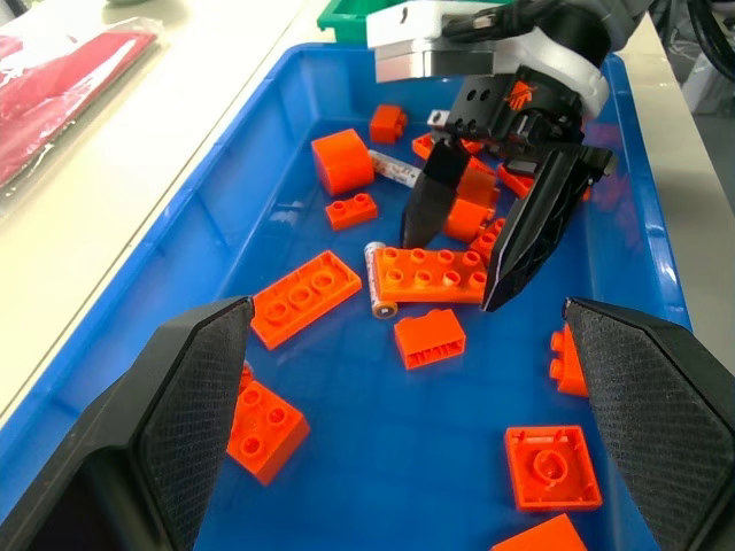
how long the big orange block at (312, 289) in real life
A) 1.1 inches B) 2.3 inches
=> B)
From this vantage point, how far off is the big orange block at (312, 289)?
A) 18.8 inches B) 9.5 inches
=> B)
